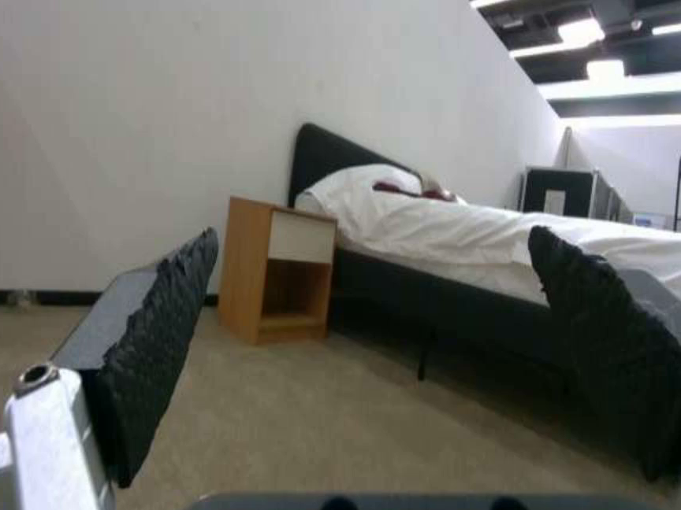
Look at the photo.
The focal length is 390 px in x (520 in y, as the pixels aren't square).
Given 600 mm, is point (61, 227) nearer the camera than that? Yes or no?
No.
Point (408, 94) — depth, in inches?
Maybe 102.9 in.
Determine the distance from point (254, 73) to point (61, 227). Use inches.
About 37.2 in.
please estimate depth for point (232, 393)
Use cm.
Around 106.7 cm.
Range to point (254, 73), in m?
Close to 1.844 m.
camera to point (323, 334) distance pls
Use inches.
68.9 in or so.
